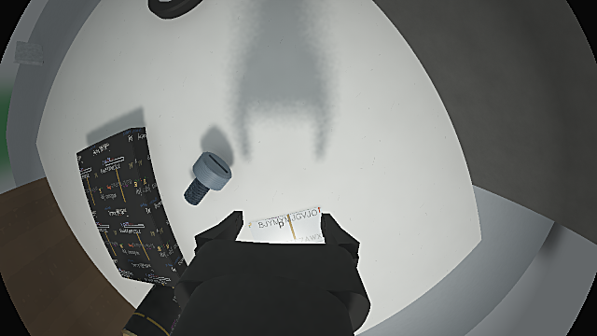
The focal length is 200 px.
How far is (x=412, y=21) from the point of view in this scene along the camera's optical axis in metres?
0.250

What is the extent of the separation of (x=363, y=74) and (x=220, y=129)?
163 millimetres

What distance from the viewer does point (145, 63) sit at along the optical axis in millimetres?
169

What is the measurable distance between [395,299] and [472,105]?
0.382 meters

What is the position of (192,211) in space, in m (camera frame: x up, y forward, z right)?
(-0.052, 0.210, -0.128)

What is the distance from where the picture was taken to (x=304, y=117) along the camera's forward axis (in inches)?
7.66

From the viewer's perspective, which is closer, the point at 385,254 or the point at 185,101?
the point at 185,101

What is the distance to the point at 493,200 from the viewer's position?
1.049 m

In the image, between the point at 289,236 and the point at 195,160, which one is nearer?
the point at 195,160

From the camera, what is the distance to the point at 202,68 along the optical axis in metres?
0.178

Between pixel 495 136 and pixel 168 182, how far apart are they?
535 millimetres

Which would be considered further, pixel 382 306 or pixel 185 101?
pixel 382 306

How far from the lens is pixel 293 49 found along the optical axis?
179 millimetres

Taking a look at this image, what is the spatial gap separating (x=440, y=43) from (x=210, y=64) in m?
0.365

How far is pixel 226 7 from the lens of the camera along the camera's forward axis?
6.40 inches

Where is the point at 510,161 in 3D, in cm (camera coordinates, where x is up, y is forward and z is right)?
(1.3, 21.6, 40.4)

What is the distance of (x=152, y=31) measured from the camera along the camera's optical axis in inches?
6.28
